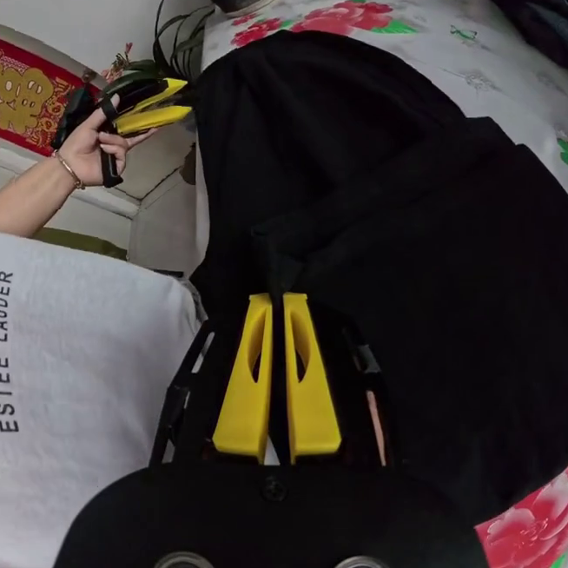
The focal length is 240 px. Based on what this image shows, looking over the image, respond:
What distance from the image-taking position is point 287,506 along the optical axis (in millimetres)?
38

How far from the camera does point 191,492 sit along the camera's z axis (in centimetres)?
3.9

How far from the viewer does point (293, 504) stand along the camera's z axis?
38mm

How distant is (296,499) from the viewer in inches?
1.54
